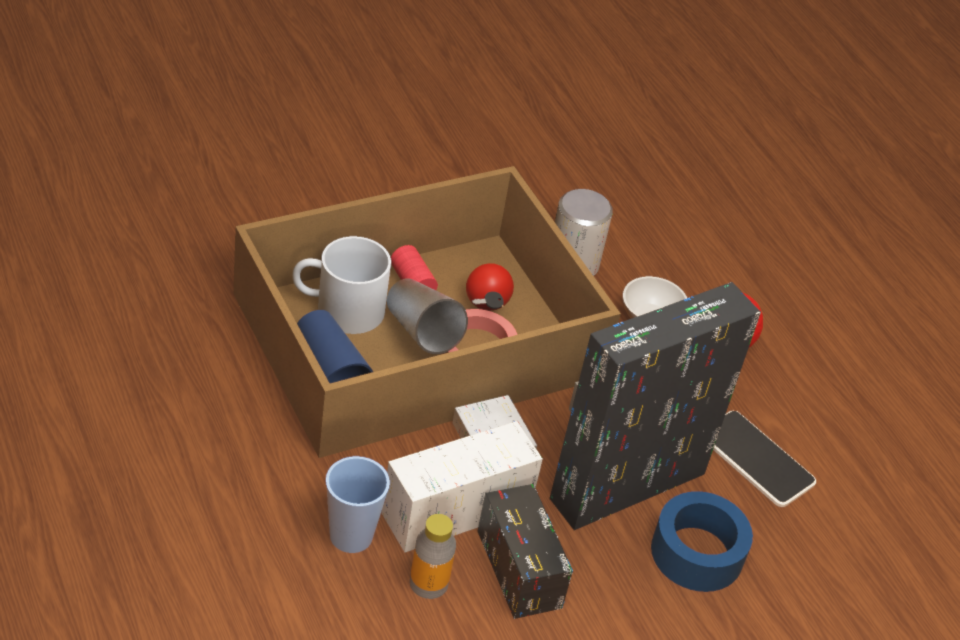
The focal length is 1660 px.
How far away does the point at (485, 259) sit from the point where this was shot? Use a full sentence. The z-distance from the camera to the point at (485, 259) is 2.30 m.
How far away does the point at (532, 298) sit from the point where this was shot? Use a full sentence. The z-distance from the camera to the point at (532, 298) is 2.26 m.
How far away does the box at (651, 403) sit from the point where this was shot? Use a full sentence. The z-distance from the camera to the box at (651, 403) is 1.88 m.
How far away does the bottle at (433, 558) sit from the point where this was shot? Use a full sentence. The z-distance from the camera to the bottle at (433, 558) is 1.84 m.
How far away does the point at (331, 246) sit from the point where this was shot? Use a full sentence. The z-distance from the camera to the point at (331, 246) is 2.15 m.
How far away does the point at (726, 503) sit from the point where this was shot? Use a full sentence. The z-distance from the camera to the point at (726, 503) is 1.98 m.
